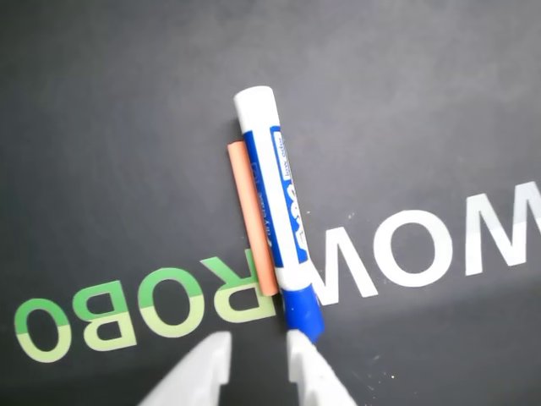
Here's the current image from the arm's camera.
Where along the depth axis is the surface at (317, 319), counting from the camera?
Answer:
About 13.8 centimeters.
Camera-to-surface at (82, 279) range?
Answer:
About 17.0 centimeters.
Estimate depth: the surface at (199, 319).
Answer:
About 16.5 centimeters.
